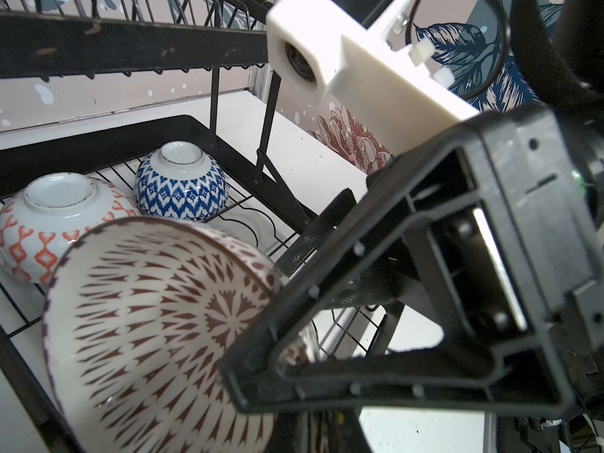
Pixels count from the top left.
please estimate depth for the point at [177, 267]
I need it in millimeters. That's 123 millimeters.
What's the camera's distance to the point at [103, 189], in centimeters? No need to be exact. Depth: 27 centimeters.
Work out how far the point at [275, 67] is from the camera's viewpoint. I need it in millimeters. 115 millimeters or so.
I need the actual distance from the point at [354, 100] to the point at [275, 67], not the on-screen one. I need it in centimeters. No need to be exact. About 4 centimeters.
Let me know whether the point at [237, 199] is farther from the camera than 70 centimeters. Nope.
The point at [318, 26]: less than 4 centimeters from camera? Nope.
